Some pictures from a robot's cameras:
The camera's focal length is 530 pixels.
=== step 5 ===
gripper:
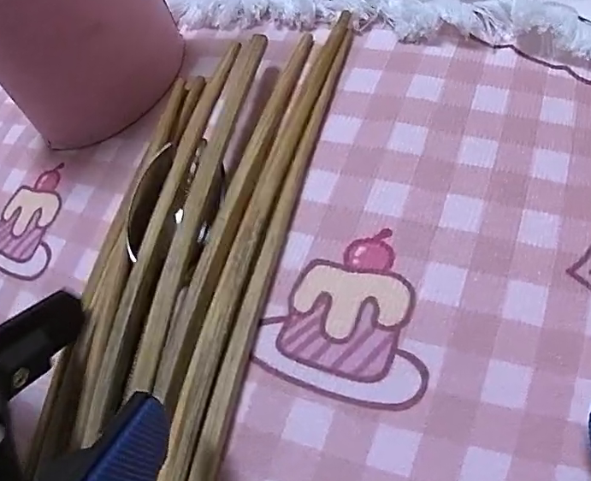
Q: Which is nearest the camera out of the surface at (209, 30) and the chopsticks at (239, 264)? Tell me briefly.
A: The closer one is the chopsticks at (239, 264).
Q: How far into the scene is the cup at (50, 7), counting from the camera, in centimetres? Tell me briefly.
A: The depth is 15.9 cm.
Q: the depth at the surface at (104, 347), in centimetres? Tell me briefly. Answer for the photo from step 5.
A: The camera is 15.9 cm from the surface at (104, 347).
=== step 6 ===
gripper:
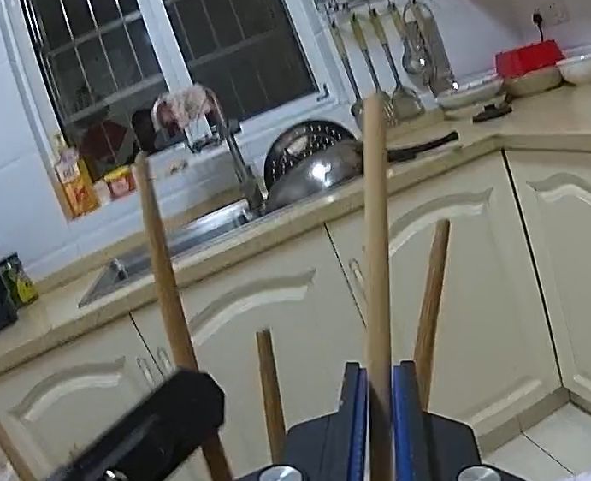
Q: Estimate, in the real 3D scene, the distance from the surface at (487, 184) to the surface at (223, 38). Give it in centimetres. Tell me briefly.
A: About 95.9 cm.
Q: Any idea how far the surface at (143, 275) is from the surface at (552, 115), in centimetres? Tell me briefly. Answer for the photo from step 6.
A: They're about 95.4 cm apart.
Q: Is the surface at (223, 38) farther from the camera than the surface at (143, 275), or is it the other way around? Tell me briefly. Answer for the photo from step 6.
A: Farther: the surface at (223, 38)
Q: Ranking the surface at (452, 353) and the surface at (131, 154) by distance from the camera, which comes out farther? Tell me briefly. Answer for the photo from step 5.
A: the surface at (131, 154)
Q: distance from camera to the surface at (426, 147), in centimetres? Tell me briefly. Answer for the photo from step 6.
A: I'd estimate 110.3 cm.
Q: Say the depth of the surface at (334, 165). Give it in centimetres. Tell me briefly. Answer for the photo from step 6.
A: Roughly 117.3 cm.
